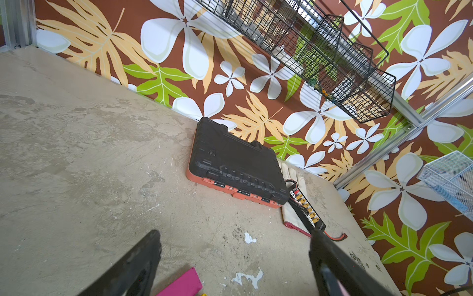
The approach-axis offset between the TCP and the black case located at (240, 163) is 0.283 m.
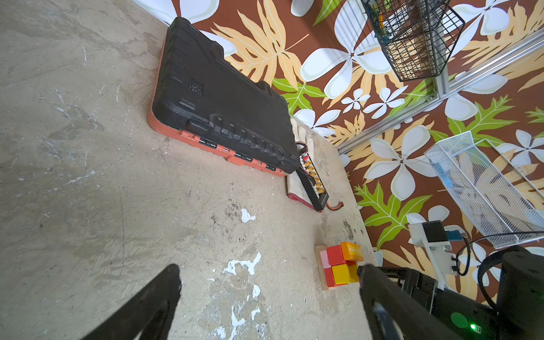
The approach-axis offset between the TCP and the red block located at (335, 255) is 0.191 m.
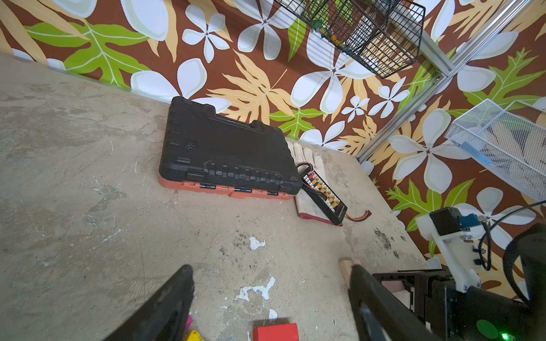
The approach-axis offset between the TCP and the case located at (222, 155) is 0.250 m.
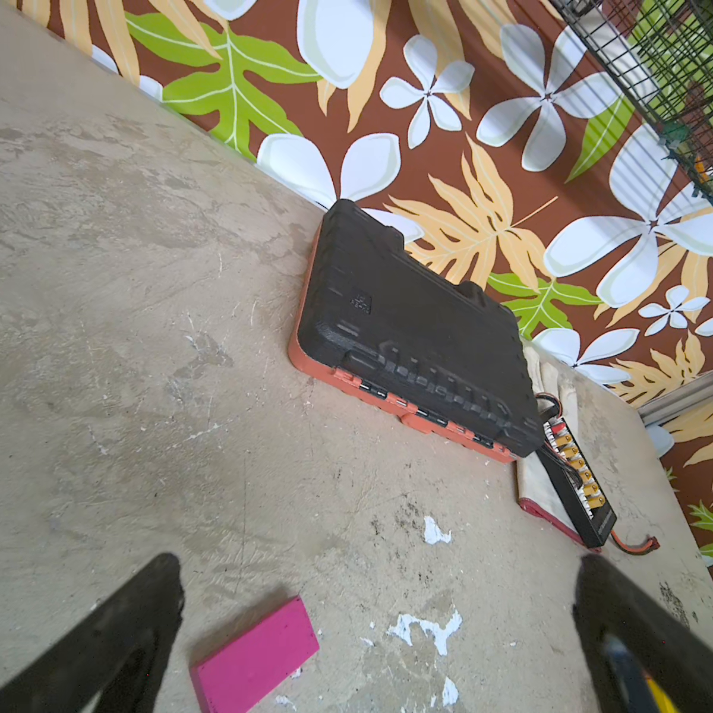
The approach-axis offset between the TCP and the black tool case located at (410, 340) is 0.255 m.
